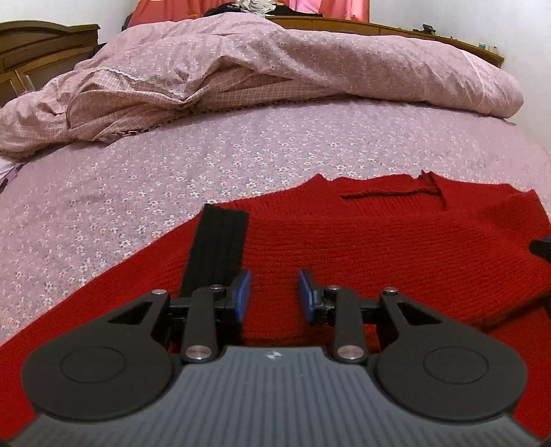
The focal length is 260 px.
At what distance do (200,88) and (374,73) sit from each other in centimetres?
37.1

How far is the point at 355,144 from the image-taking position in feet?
1.177

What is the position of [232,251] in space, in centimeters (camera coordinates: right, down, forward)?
(-2.9, 2.4, 17.4)

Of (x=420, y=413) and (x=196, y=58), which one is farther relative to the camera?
(x=196, y=58)

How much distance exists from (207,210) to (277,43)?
1.403ft

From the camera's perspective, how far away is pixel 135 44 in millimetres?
784

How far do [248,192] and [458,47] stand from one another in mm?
2220

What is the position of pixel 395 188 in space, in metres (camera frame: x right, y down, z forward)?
(0.132, -0.030, 0.260)

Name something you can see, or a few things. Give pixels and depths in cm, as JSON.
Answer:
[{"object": "black ribbed cuff", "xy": [220, 240], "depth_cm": 17.7}, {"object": "red knitted sweater", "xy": [362, 248], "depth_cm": 17.6}, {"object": "rumpled pink duvet", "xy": [275, 69], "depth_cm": 44.1}]

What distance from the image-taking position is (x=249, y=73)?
0.444m

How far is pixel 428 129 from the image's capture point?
0.416m

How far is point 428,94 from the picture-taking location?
1.661ft

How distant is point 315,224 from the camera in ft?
0.642

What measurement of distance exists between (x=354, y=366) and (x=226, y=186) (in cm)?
25.6

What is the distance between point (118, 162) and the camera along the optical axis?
0.355 meters

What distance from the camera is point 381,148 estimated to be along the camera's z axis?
1.144 feet

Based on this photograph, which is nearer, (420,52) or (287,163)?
(287,163)

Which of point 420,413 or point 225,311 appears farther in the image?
point 225,311
